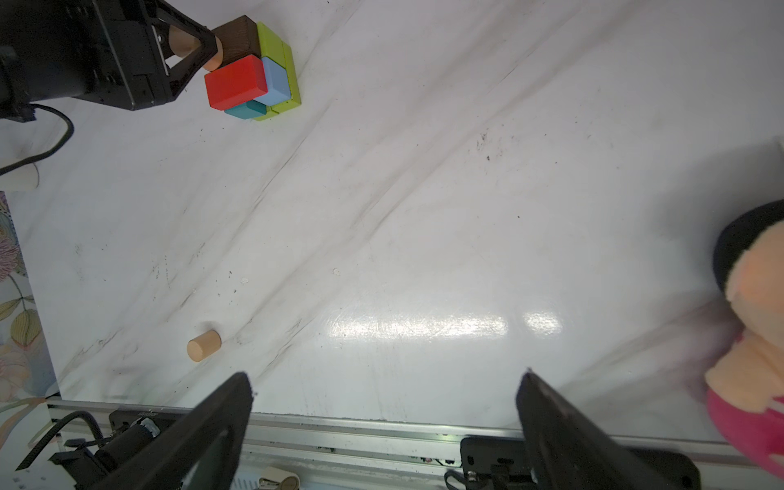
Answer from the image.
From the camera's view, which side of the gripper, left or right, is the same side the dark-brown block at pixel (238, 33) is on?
left
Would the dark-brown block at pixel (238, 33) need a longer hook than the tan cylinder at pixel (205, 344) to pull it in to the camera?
no
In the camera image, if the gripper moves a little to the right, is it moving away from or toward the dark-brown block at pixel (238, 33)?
away from
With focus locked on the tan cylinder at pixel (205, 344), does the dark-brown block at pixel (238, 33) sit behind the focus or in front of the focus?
in front of the focus
